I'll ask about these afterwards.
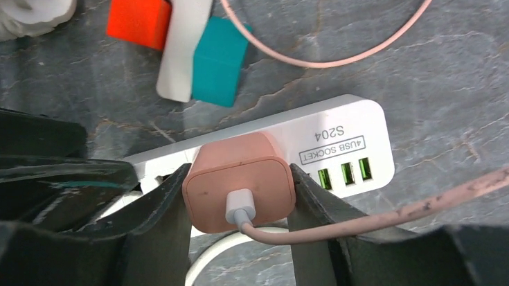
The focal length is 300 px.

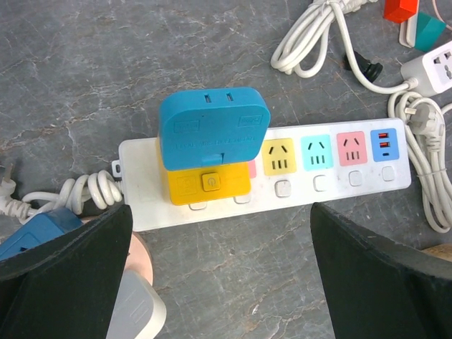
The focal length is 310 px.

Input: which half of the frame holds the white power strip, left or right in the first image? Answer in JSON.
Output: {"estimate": "right"}
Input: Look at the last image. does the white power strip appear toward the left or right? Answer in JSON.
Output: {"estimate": "right"}
